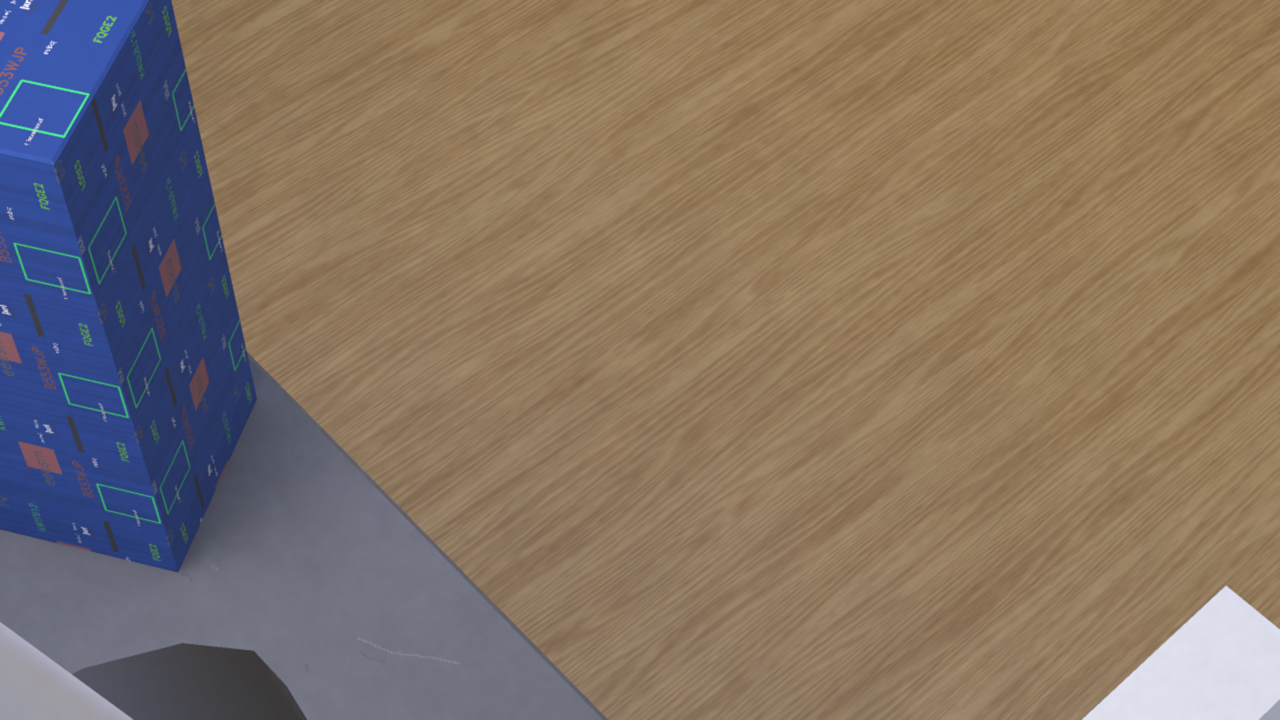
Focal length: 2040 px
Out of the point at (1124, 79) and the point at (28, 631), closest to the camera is the point at (28, 631).
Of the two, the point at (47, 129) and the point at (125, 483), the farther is the point at (125, 483).
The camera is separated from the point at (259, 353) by 71.3 inches.
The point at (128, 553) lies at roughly 25.6 inches from the camera.
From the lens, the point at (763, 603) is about 65.9 inches away.
